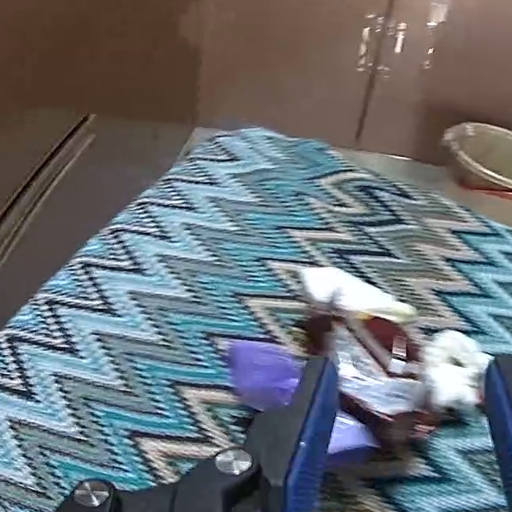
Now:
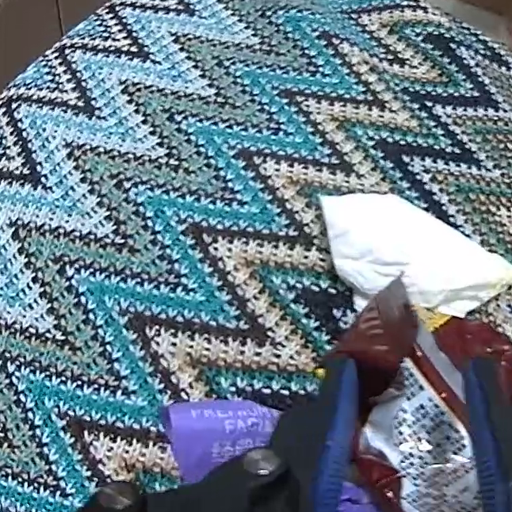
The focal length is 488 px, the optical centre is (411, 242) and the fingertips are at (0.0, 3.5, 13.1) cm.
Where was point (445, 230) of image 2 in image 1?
[374, 288]
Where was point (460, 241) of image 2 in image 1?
[383, 294]
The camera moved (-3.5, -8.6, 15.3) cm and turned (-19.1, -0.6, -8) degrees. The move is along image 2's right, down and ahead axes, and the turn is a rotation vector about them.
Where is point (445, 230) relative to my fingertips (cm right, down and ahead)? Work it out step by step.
Match in image 1: (374, 288)
Lens distortion: small
With the camera's turn undone = (374, 288) rotated by (19.1, 0.6, 8) degrees = (384, 118)
Shift in y = 118 - 230 = -112 px
Pixels from centre = 118 - 242 = -124 px
Depth = (focal length * move down - pixels from centre * move ahead) / shift = (488 * (-8.6) - (-124) * 15.3) / (-112) = (-4196.8 - (-1897.2)) / (-112) = -2299.6 / (-112) = 20.5 cm
Right of the camera = (x - centre x) * depth / focal length = (445 - 411) * 20.5 / 488 = 1.4 cm
Down from the camera = (y - centre y) * depth / focal length = (230 - 242) * 20.5 / 488 = -0.5 cm
From the fingertips = (right, down, depth) - fingertips = (1.4, -0.5, 20.5) - (0.0, 3.5, 13.1) = (1.4, -4.0, 7.4) cm
Between the fingers? no
